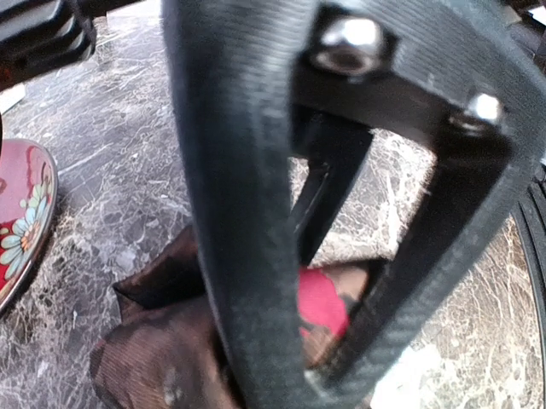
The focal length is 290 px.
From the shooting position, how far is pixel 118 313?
11.2 centimetres

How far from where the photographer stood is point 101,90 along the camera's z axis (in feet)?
0.772

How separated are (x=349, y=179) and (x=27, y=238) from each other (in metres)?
0.155

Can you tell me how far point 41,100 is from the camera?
0.224 metres

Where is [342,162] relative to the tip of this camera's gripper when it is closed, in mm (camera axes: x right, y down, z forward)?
(19, -66, -11)

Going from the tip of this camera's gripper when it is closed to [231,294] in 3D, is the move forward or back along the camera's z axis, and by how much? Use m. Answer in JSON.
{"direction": "back", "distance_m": 0.056}

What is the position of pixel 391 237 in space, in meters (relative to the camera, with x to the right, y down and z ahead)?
(0.070, 0.018, 0.154)

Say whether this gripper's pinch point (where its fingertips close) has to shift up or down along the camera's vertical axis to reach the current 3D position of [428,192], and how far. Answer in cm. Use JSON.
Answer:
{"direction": "up", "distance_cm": 5.6}

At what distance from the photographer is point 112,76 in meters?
0.255

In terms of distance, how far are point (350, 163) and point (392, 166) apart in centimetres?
13.2

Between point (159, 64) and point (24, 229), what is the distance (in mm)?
225

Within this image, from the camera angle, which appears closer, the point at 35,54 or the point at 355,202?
the point at 35,54

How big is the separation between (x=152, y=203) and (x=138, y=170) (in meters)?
0.030

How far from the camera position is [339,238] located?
0.151 meters

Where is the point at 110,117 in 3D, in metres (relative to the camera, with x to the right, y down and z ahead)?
(-0.125, -0.071, 0.206)

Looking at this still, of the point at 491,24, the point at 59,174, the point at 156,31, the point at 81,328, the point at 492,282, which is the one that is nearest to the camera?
the point at 491,24

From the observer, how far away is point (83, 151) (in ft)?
0.585

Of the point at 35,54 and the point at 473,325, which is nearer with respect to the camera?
the point at 35,54

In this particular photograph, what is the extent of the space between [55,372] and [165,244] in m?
0.083

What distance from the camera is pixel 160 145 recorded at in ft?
0.613

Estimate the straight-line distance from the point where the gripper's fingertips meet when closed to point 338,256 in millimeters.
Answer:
67

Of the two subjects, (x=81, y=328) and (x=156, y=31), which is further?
(x=156, y=31)

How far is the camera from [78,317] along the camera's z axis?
4.24 inches

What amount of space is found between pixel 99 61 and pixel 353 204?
325 mm

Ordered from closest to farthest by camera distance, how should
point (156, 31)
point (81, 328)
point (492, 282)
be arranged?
point (81, 328)
point (492, 282)
point (156, 31)

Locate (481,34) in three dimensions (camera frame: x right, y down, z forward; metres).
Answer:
(0.035, -0.028, 0.033)

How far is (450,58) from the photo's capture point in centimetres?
3.4
